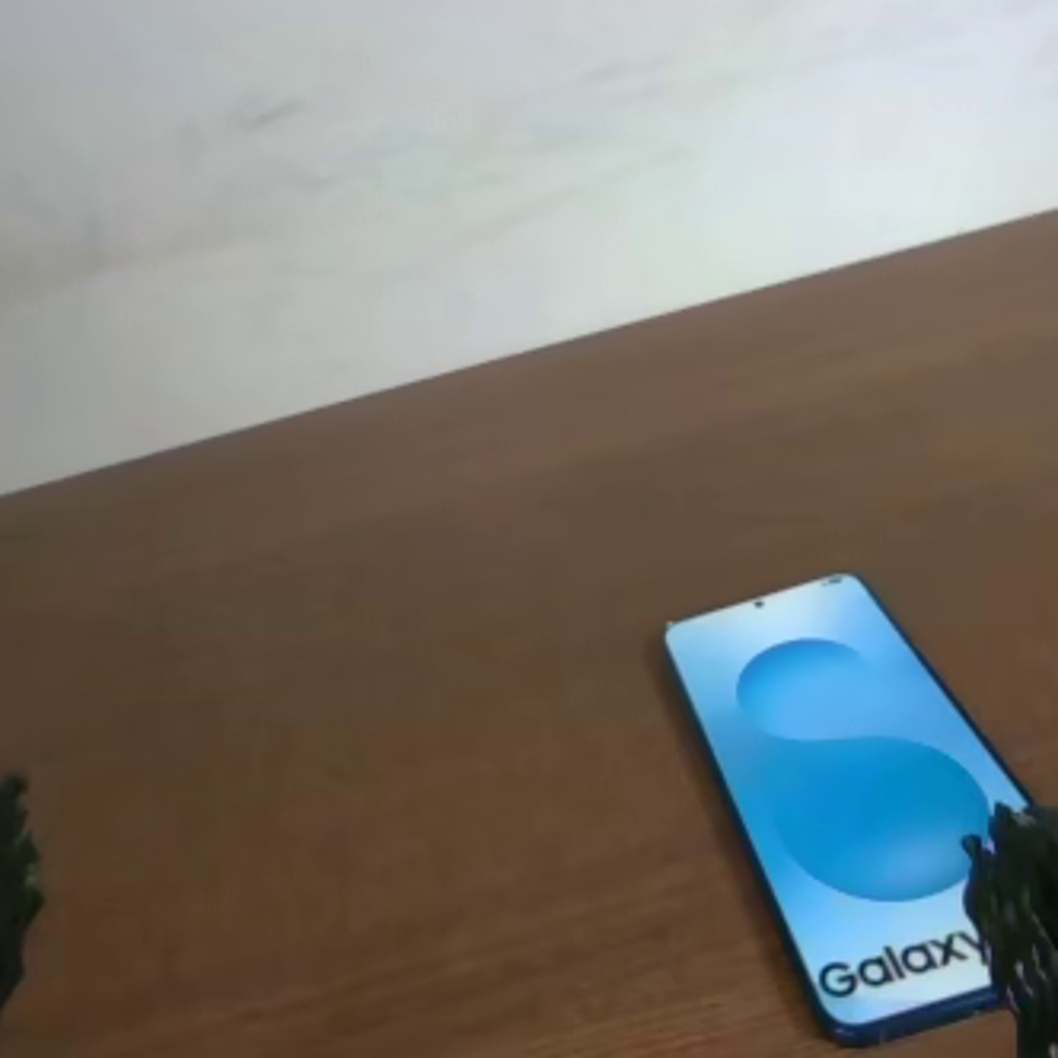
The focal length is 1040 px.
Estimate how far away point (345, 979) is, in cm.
28.8
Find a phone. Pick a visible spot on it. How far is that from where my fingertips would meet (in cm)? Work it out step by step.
Where the fingertips would meet: at (513, 853), depth ≈ 9.5 cm
Phone: at (865, 775), depth ≈ 30.0 cm
Ahead = object depth − fingertip depth = 30.0 − 9.5 = 20.5 cm
Right of the fingertips ≈ 10.0 cm
Down from the fingertips ≈ 5.0 cm
Total distance = √(ahead² + right² + down²) = √(20.5² + 10.0² + 5.0²) = 23.4 cm
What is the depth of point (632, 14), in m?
0.556
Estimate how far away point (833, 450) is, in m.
0.458
